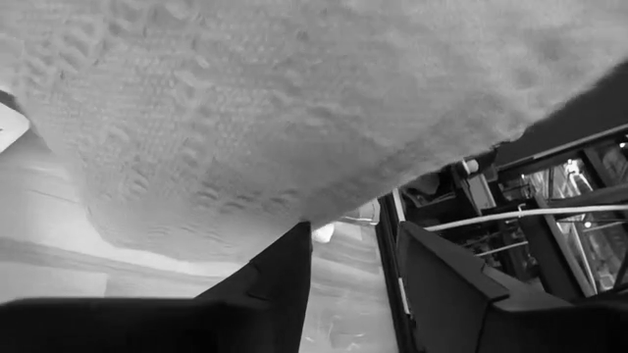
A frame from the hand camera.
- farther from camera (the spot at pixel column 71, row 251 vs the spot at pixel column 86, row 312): the spot at pixel column 71, row 251
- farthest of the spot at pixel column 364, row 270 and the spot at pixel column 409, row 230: the spot at pixel column 364, row 270
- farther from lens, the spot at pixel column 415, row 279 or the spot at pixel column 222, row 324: the spot at pixel column 415, row 279
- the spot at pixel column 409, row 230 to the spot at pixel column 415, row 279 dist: 0.014 m
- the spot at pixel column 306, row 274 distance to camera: 0.090 m
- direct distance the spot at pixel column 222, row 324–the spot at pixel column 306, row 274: 0.055 m
